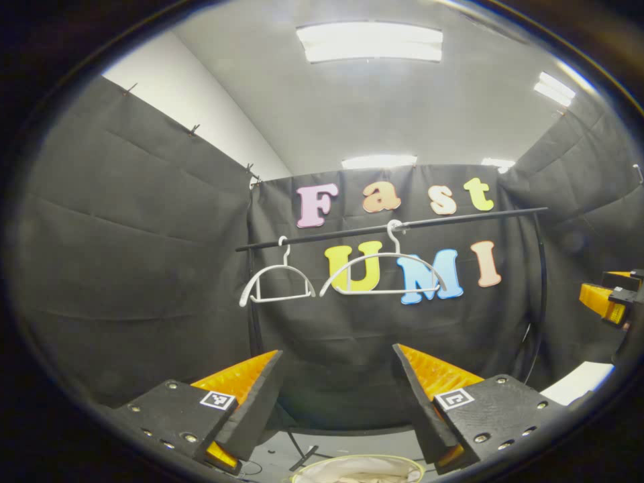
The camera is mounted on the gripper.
Prompt: What's the camera's distance to the surface at x=234, y=220 (centimetres)? Tell me briefly.
Response: The estimated depth of the surface at x=234, y=220 from the camera is 125.5 centimetres.

Prompt: What's the depth of the surface at x=457, y=323 in this frame (centimetres)? Tell me briefly.
Response: The z-distance from the camera to the surface at x=457, y=323 is 85.6 centimetres.

Prompt: Estimate depth: the surface at x=459, y=288. (Unit: centimetres) Tell me briefly.
Response: Seen from the camera, the surface at x=459, y=288 lies at a depth of 91.5 centimetres.

